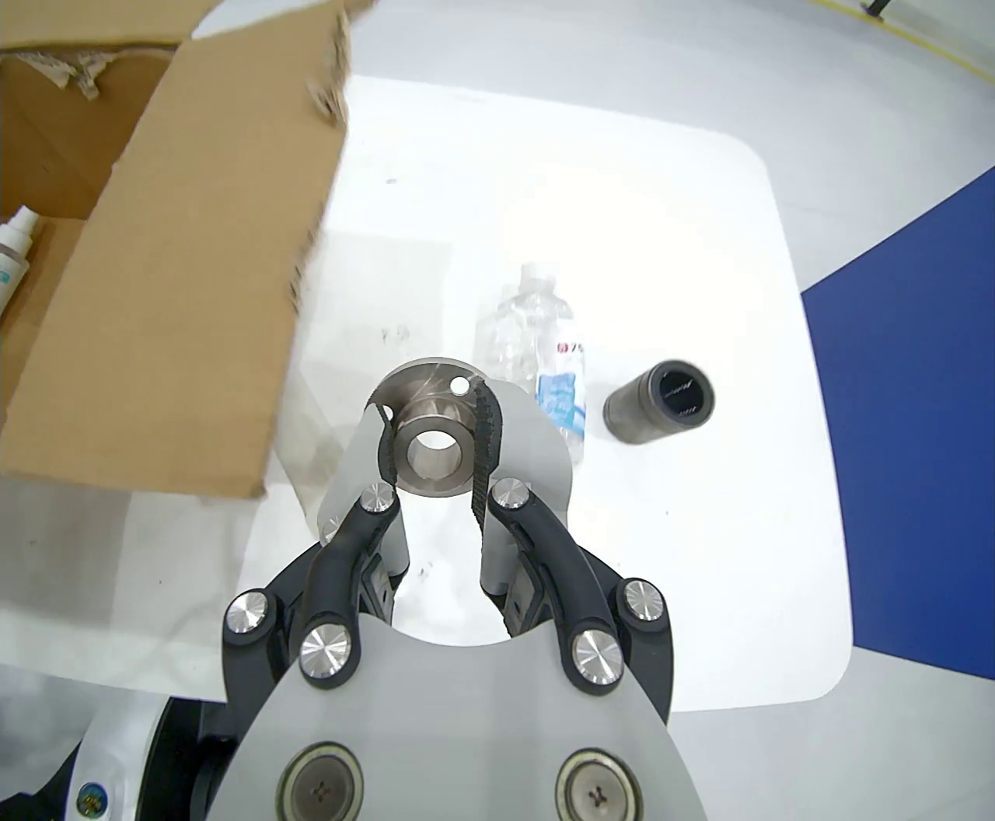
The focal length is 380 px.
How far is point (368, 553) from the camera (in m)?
0.079
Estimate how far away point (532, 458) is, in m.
0.094
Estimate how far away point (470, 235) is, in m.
0.356
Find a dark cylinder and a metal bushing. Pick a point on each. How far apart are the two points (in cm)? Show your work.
Dark cylinder: at (682, 406), depth ~ 27.2 cm
Metal bushing: at (420, 394), depth ~ 11.6 cm
Gap across the image ~ 17.5 cm
Depth gap = 27.2 - 11.6 = 15.6 cm
Straight-line distance = sqrt(gap across the image**2 + depth gap**2) = sqrt(17.5**2 + 15.6**2) = 23.4 cm
